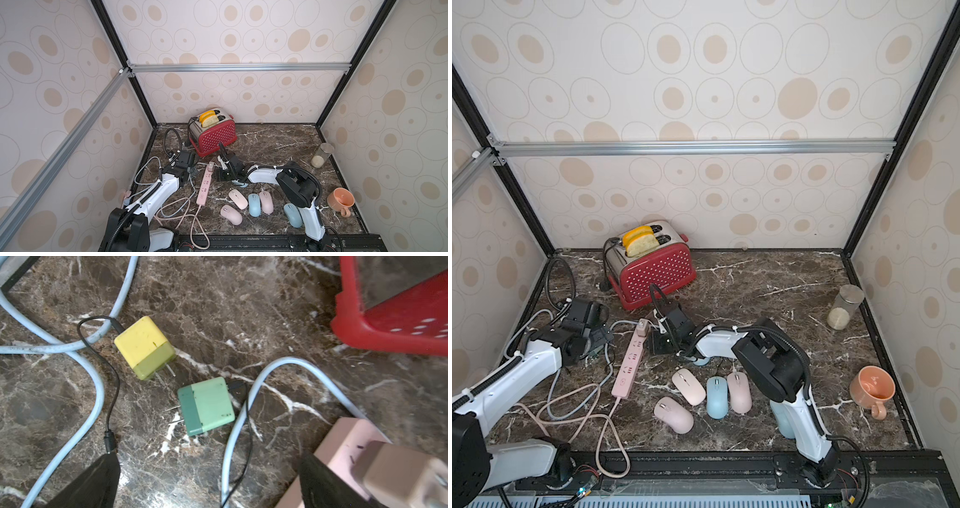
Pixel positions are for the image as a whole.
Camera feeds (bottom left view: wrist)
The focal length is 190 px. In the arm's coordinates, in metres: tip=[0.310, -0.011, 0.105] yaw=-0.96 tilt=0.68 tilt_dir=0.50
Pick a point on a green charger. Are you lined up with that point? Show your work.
Green charger: at (206, 406)
Going straight down, the gripper lands at: (198, 437)
Offset right in the picture ≈ 0.006 m
Offset up in the picture ≈ 0.026 m
Picture right, in the arm's axes = (cos(yaw), sin(yaw)) = (cos(-0.96), sin(-0.96)) = (0.574, -0.819)
Picture up, in the arm's axes = (-sin(yaw), cos(yaw)) = (0.819, 0.574)
Move = offset right × picture right + offset up × picture up = 0.006 × (0.574, -0.819) + 0.026 × (0.819, 0.574) = (0.025, 0.010) m
New position = tip + move = (0.310, -0.011) + (0.025, 0.010) = (0.335, -0.001) m
Distance to move = √(0.025² + 0.010²) = 0.027 m
Lined up (within 0.02 m)? 0.027 ≥ 0.02, so no
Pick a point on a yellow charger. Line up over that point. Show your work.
Yellow charger: at (144, 347)
Going straight down, the gripper lands at: (198, 437)
Offset right in the picture ≈ -0.052 m
Offset up in the picture ≈ 0.077 m
Picture right, in the arm's axes = (cos(yaw), sin(yaw)) = (cos(-0.96), sin(-0.96)) = (0.574, -0.819)
Picture up, in the arm's axes = (-sin(yaw), cos(yaw)) = (0.819, 0.574)
Move = offset right × picture right + offset up × picture up = -0.052 × (0.574, -0.819) + 0.077 × (0.819, 0.574) = (0.033, 0.087) m
New position = tip + move = (0.310, -0.011) + (0.033, 0.087) = (0.343, 0.076) m
Distance to move = √(0.033² + 0.087²) = 0.093 m
Lined up already (within 0.02 m)? 0.093 ≥ 0.02, so no
